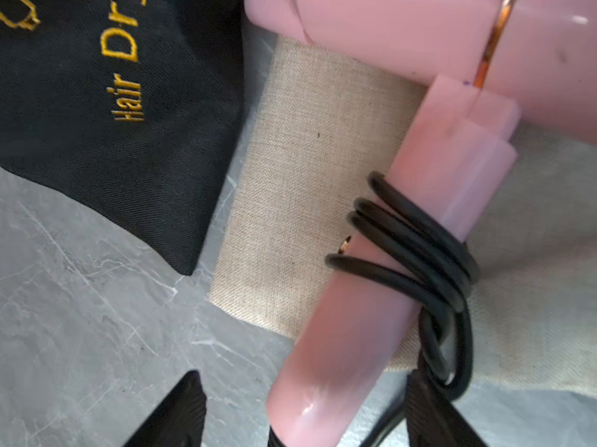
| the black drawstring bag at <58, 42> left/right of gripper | left |
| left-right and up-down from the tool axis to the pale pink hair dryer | 60 mm to the right and 89 mm up |
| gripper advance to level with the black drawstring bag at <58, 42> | 79 mm |
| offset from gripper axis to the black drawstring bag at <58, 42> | 100 mm to the left and 85 mm up |
